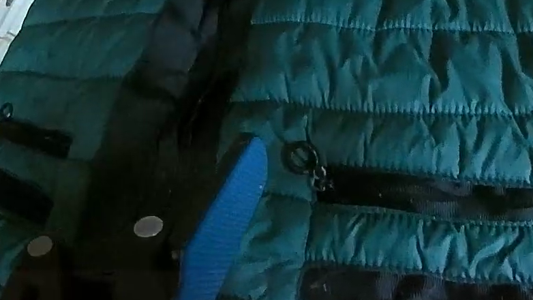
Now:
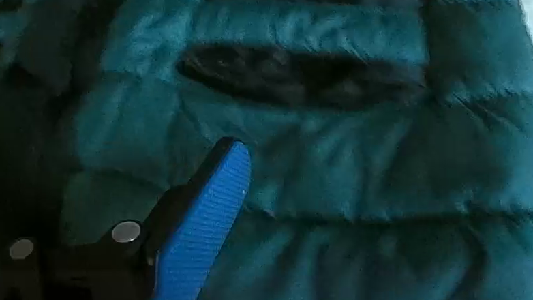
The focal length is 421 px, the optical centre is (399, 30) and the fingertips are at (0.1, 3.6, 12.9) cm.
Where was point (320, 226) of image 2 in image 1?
out of view
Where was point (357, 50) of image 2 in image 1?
[520, 276]
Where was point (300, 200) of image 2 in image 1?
out of view
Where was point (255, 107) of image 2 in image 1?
out of view
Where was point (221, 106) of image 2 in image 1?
out of view
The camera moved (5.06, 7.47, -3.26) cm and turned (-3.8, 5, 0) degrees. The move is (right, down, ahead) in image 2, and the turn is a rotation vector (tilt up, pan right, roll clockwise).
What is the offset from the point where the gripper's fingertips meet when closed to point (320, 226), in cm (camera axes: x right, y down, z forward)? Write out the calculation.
Match in image 1: out of view, so can't triangulate
Estimated depth ≈ 12.9 cm
Right of the camera ≈ -2.6 cm
Down from the camera ≈ 6.6 cm
Offset = (right, down, depth) - fingertips = (-2.6, 6.6, 12.9) - (0.1, 3.6, 12.9) = (-2.7, 3.0, 0.0) cm
Between the fingers? no
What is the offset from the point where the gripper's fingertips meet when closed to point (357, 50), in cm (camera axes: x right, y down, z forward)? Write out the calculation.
Match in image 1: (520, 276)
Lens distortion: too large to triangulate
Estimated depth ≈ 17.3 cm
Right of the camera = (x - centre x) · depth / focal length = (357 - 399) · 17.3 / 421 = -1.7 cm
Down from the camera = (y - centre y) · depth / focal length = (50 - 30) · 17.3 / 421 = 0.8 cm
Offset = (right, down, depth) - fingertips = (-1.7, 0.8, 17.3) - (0.1, 3.6, 12.9) = (-1.8, -2.8, 4.4) cm
Between the fingers? no
